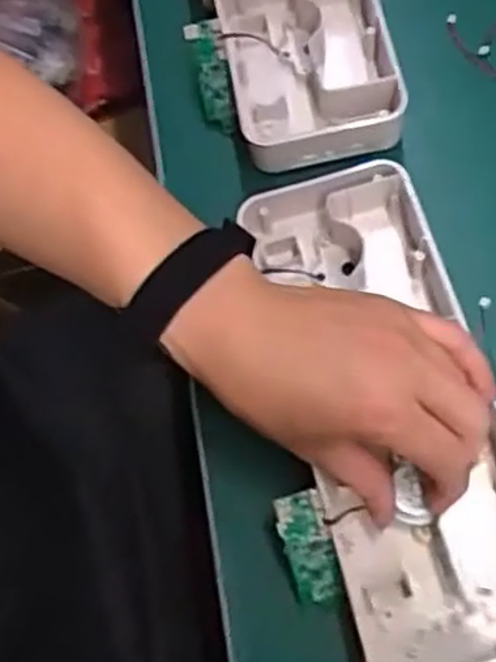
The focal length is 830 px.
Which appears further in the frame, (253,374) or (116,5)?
(116,5)

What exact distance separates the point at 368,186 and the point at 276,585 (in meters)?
0.22

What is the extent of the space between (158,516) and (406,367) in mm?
255

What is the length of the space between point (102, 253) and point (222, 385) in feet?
0.26

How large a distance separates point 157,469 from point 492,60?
13.54 inches

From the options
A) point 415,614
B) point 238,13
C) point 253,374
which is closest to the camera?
point 253,374

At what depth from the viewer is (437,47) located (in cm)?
53.3

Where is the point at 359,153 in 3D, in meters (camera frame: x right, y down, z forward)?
(0.069, -0.109, 0.503)

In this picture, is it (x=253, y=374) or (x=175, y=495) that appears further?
(x=175, y=495)

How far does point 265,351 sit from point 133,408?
21.5 centimetres

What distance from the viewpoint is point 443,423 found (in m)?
0.36

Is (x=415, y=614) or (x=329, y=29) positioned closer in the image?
(x=415, y=614)

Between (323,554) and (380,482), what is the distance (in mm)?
52

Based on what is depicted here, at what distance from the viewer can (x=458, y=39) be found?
528mm

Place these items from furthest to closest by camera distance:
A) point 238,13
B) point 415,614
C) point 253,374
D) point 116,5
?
point 116,5, point 238,13, point 415,614, point 253,374

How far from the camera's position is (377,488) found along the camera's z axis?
0.40 meters

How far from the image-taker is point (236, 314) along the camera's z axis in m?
0.37

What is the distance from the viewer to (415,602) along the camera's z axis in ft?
1.41

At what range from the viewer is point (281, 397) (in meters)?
0.36

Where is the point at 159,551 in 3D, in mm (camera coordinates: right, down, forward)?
(-55, 138, 554)

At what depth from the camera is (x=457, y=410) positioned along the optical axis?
14.58 inches

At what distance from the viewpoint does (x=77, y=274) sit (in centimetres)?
39.9

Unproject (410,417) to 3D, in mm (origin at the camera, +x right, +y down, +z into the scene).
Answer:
(69, 36, 354)
